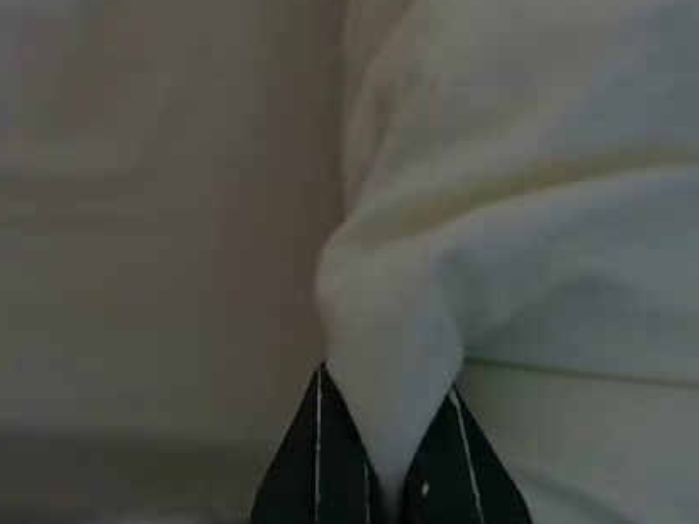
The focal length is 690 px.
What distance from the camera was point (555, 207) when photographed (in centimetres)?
8.3

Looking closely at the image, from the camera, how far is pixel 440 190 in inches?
3.36

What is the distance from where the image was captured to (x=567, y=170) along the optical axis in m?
0.086

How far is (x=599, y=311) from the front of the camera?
3.65 inches

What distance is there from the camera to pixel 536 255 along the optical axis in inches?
3.32

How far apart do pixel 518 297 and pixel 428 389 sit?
0.018m

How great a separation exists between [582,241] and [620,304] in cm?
1.3

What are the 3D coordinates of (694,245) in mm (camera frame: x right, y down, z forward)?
(47, -2, 94)

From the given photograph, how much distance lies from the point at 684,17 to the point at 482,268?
4.3 cm

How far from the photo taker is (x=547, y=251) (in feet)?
0.278

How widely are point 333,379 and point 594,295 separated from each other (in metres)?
0.037

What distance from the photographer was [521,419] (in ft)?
0.309

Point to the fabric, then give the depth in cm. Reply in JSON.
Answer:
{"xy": [397, 348], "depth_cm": 7.7}

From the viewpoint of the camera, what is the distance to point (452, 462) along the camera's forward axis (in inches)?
2.93

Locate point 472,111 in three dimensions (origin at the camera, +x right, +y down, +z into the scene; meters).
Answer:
(0.016, -0.019, 0.089)
